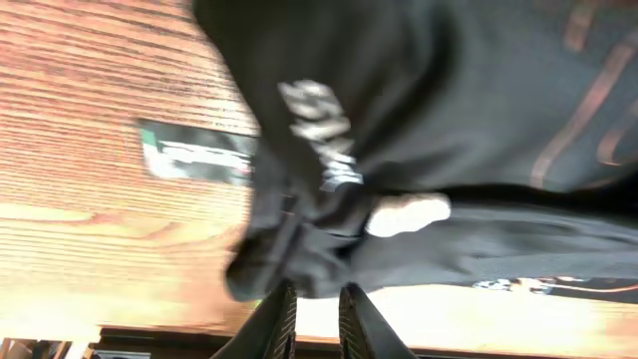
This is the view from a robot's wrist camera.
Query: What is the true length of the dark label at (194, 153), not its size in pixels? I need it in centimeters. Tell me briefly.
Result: Best guess, 4.3 centimeters.
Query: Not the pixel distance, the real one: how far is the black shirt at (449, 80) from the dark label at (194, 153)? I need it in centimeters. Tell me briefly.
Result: Somewhere around 10.0 centimeters.
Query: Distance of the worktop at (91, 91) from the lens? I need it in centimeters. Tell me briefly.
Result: The depth is 11.2 centimeters.
